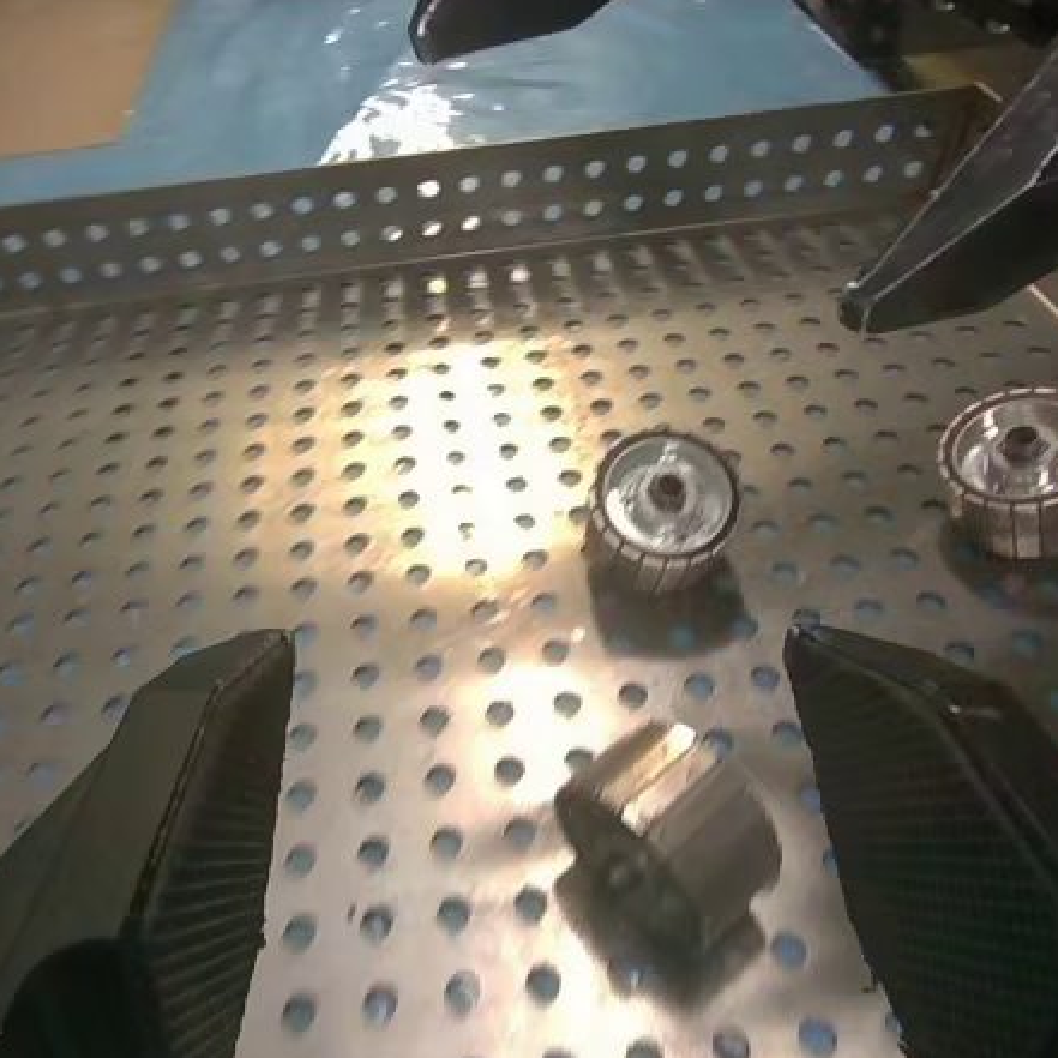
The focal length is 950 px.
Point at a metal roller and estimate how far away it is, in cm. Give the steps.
Pixel: (1025, 457)
Endpoints: (1028, 389), (1028, 557)
Apparent size = 557 − 389 = 168 px
Actual size ≈ 4.0 cm
Depth = focal length × actual size / apparent size = 950 × 4.0 / 168 = 22.6 cm
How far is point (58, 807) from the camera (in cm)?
7.1
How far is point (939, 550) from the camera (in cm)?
22.6
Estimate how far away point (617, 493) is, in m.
0.227
